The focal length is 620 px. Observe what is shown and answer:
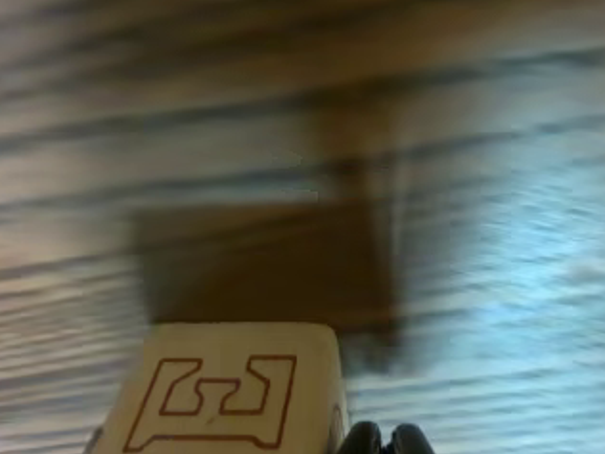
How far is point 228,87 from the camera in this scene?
0.244 ft

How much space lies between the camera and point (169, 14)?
2.76 inches

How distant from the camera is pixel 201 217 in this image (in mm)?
87

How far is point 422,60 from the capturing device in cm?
6.9

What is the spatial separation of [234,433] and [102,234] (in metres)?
0.033

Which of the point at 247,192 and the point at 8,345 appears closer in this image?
the point at 247,192

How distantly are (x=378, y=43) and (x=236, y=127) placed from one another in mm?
20

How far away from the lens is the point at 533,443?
0.108 meters

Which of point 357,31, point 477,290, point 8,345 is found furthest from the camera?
point 8,345

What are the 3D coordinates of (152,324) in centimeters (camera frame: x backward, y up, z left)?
(-10.2, -1.5, 2.3)

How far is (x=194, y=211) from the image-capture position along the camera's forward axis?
0.086 meters

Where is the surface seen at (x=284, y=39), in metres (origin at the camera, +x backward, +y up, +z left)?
(-0.070, 0.021, 0.002)

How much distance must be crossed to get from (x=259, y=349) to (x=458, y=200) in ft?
0.124

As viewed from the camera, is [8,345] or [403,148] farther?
[8,345]

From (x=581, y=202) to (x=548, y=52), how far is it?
21mm

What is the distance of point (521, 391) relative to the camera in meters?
0.100

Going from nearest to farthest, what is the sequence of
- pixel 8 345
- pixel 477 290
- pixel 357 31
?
pixel 357 31, pixel 477 290, pixel 8 345

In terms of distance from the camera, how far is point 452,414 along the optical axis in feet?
0.348

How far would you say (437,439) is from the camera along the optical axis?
0.364 ft

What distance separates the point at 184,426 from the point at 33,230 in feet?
0.114

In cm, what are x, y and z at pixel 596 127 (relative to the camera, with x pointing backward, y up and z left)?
(-7.0, 1.2, -3.5)
